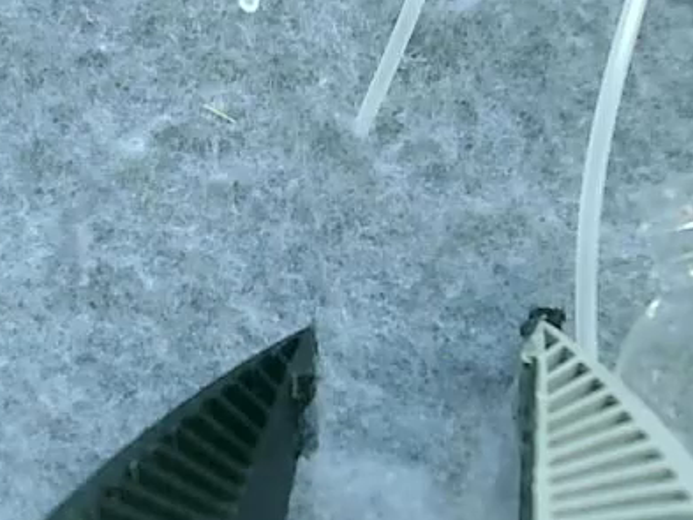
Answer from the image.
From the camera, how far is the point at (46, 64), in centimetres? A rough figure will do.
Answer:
Its depth is about 15 cm.
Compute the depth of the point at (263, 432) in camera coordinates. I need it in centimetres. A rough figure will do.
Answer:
11 cm, roughly.
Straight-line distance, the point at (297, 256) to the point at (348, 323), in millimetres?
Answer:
Close to 15 mm.
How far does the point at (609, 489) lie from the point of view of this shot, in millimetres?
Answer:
I'd estimate 91 mm.
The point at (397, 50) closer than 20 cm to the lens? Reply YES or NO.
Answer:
YES
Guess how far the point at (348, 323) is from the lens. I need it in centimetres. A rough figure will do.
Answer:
Roughly 14 cm.
